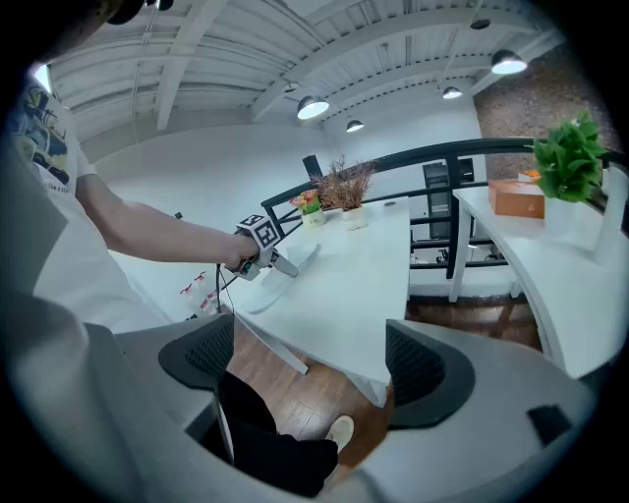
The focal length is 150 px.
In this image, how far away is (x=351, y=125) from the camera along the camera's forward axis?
376.8 cm

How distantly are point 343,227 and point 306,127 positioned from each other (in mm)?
5567

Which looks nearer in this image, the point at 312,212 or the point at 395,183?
the point at 312,212

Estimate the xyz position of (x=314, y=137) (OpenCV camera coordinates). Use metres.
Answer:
(0.039, -4.051, 4.689)

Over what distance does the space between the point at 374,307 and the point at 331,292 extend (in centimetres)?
11.1

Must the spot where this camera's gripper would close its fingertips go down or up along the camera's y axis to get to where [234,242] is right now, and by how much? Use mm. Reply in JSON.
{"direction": "up", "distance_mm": 65}

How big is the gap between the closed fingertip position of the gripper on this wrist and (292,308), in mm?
257

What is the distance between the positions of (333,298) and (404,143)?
19.238ft

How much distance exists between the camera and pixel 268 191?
10.476 ft

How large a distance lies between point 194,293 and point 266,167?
2.953m

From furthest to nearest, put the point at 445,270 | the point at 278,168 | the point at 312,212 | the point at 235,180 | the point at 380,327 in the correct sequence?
the point at 278,168 → the point at 235,180 → the point at 445,270 → the point at 312,212 → the point at 380,327

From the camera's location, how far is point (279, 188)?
3.456 m

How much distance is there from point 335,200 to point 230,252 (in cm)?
39.8

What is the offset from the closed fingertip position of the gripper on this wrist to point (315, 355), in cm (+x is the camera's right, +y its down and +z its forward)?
(1.2, 13.0, 11.3)

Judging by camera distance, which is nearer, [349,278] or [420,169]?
[349,278]

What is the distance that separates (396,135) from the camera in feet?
12.634

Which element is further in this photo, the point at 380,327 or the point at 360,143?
the point at 360,143

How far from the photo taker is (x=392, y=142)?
13.333ft

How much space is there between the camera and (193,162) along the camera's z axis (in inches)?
74.30

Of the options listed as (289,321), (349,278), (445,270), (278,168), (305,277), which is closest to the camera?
(289,321)

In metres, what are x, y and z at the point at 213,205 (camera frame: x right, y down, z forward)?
(-1.717, -0.724, 2.239)

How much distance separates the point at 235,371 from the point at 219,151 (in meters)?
3.339

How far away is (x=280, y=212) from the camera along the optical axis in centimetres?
342.3

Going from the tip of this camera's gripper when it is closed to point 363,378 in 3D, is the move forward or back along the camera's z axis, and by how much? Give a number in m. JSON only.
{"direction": "forward", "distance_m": 0.060}

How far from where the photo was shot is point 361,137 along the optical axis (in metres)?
4.551

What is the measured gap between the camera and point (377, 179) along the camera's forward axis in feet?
16.409

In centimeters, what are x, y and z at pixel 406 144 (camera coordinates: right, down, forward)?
(310.0, -341.2, 385.1)
